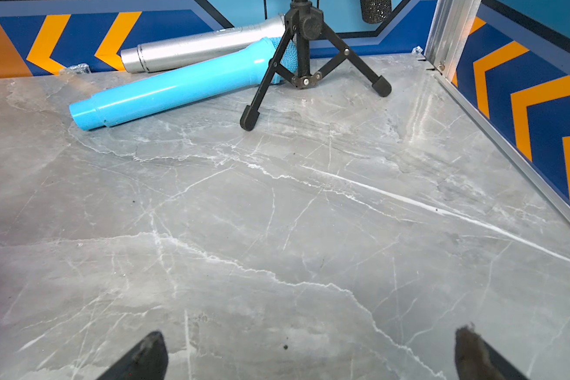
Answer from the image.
Tell me the sideways offset of the blue microphone at [173, 89] relative to the end effector. Answer: Left by 14.6 centimetres.
Tell me the sideways offset of the silver microphone at [201, 47] relative to the end effector. Answer: Left by 14.5 centimetres.
Tell me the sideways offset of the small tripod stand at [299, 60] relative to the end effector. Answer: Left by 1.6 centimetres.
How far ahead along the tool axis is the small tripod stand at [299, 60] from the TCP? Answer: 29.2 centimetres.
If we only count the gripper's forward direction, how far is the blue microphone at [173, 89] from the fingertips? Answer: 24.9 centimetres.
The silver microphone at [201, 47]: how far above or below the gripper axis, as the wrist camera sees it? Answer: Up by 6.2 centimetres.
